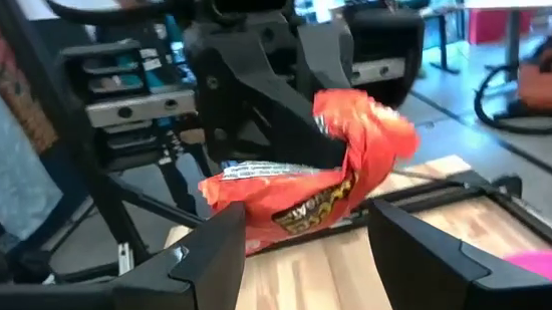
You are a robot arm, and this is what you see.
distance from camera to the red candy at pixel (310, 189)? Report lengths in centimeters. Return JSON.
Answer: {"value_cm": 10.4}
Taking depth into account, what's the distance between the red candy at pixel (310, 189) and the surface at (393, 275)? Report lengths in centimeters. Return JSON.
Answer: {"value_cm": 3.5}
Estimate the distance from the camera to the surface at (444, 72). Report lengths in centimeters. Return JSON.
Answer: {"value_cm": 429.2}
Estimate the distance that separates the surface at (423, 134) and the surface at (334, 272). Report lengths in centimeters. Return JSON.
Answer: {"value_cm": 267.7}
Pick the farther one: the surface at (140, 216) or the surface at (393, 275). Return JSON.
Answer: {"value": "surface at (140, 216)"}
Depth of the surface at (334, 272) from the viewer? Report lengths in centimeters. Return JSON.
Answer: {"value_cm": 58.1}
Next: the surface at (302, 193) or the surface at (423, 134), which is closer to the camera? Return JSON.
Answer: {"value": "surface at (302, 193)"}
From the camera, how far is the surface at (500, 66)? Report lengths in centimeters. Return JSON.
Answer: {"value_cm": 302.6}
